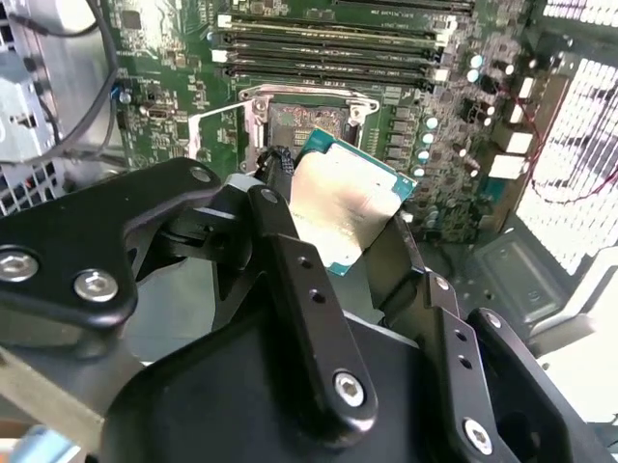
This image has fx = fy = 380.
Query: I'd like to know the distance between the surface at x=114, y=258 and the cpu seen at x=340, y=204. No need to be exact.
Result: Looks like 4 in.
